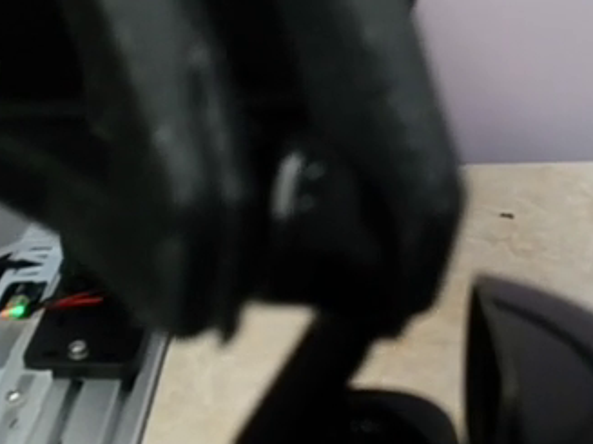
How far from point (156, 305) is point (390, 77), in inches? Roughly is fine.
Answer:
around 1 inch
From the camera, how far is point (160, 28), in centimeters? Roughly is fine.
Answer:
around 7 centimeters
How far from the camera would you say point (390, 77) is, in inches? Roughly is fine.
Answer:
around 3 inches
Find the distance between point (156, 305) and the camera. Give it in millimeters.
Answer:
around 73 millimeters
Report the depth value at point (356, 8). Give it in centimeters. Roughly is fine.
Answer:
around 8 centimeters
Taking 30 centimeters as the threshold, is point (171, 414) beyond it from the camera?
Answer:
yes
